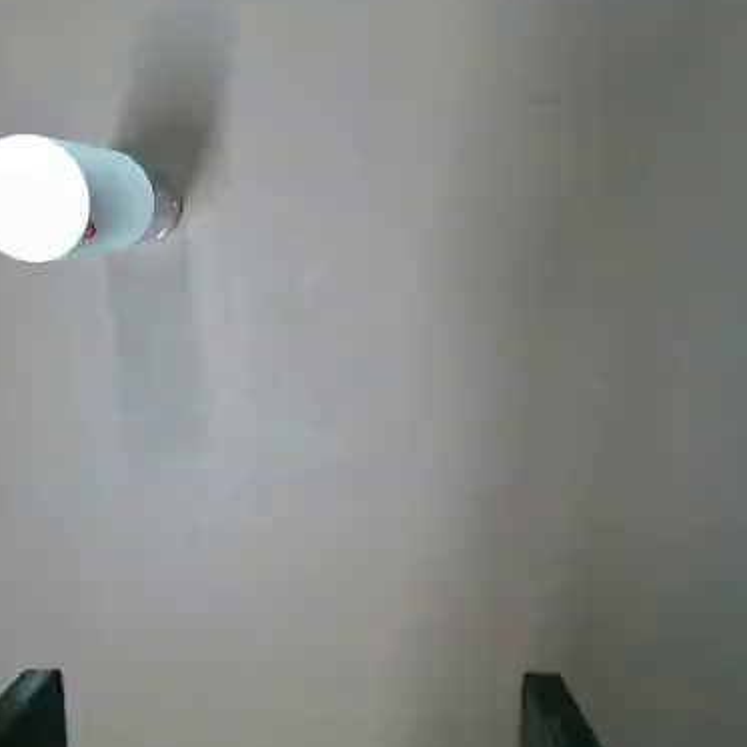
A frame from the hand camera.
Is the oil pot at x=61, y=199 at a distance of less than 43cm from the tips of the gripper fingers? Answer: Yep.
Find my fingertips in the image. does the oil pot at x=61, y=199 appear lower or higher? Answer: Higher.
